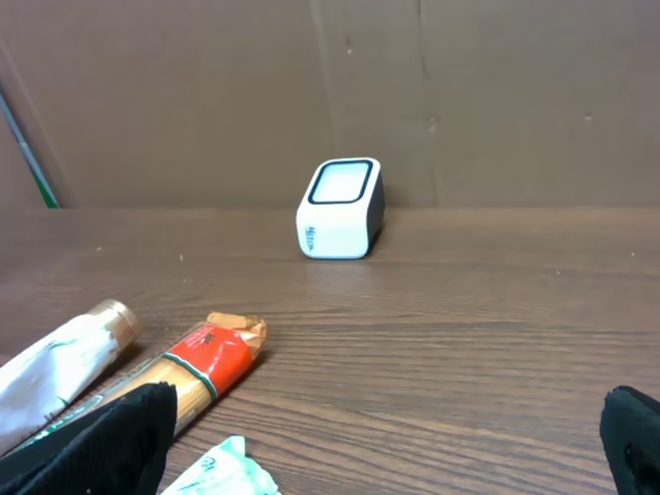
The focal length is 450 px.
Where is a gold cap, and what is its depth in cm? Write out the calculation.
Pixel: (113, 314)
Edge pixels: (101, 303), (134, 338)
Apparent size = √((134 − 101)² + (338 − 303)²) = 48 px
Real size ≈ 4.5 cm
Depth = focal length × real size / apparent size = 450 × 4.5 / 48 = 42.2 cm
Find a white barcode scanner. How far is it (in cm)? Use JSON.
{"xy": [340, 213], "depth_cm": 51.9}
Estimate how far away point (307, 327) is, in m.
0.427
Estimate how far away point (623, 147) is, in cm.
54.0
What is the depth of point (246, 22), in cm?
62.0
